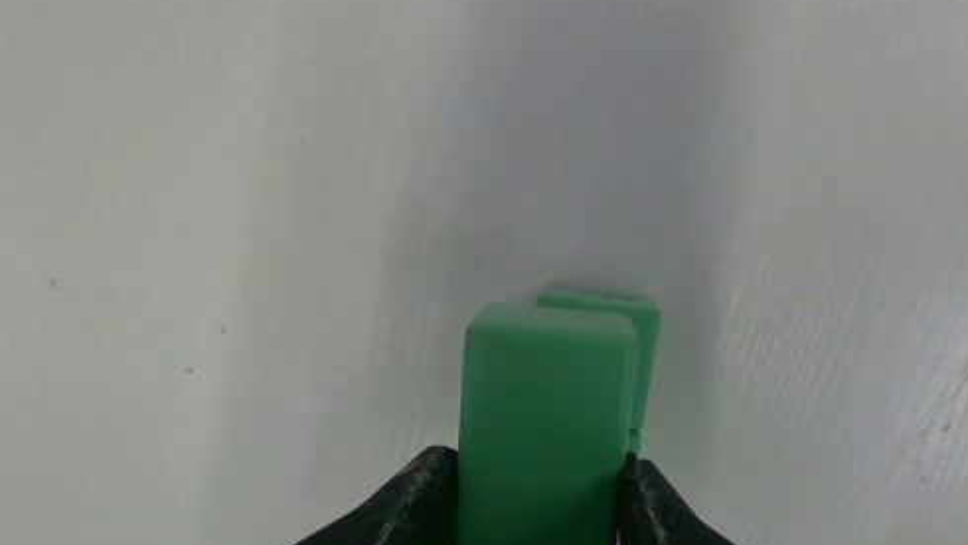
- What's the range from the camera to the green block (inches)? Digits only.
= 5.4
